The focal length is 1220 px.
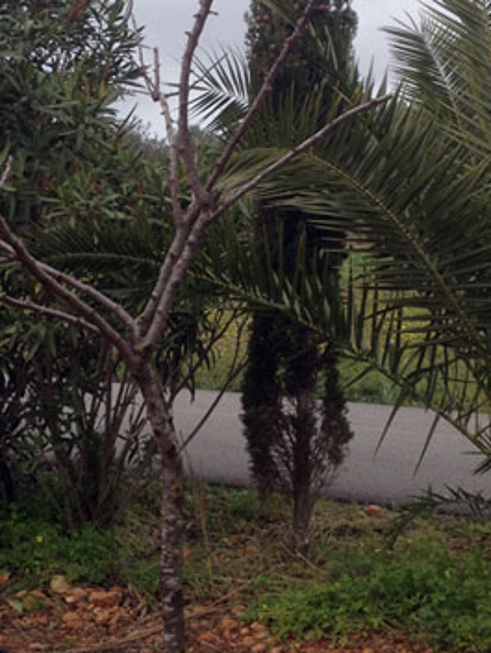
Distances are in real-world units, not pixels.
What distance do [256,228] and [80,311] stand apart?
3140mm

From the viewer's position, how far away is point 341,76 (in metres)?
5.32

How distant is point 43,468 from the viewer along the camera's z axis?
20.7 feet

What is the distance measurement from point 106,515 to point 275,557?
842mm

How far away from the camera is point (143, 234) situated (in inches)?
185

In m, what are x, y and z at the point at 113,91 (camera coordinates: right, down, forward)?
(-0.63, -1.12, 5.81)

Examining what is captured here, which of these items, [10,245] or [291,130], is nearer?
[10,245]

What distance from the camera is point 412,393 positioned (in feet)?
15.6

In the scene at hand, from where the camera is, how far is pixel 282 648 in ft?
14.9

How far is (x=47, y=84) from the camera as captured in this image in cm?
547

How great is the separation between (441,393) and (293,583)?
107 centimetres

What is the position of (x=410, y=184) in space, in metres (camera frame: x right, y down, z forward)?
(0.59, -0.51, 4.41)

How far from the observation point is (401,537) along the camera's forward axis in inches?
243

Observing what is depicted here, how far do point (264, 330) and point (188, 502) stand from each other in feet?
4.24

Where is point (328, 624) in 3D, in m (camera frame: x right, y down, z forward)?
(0.32, 1.15, 4.69)

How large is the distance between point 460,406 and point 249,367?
4.66 feet

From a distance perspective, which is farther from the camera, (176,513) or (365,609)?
(365,609)

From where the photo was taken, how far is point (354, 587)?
16.0 feet

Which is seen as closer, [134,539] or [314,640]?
[314,640]

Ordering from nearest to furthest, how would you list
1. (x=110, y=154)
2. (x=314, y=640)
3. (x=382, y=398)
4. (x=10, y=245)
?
1. (x=10, y=245)
2. (x=314, y=640)
3. (x=110, y=154)
4. (x=382, y=398)

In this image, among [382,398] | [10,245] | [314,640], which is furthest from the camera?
[382,398]

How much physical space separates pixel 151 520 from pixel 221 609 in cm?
136

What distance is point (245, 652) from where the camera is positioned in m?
4.53
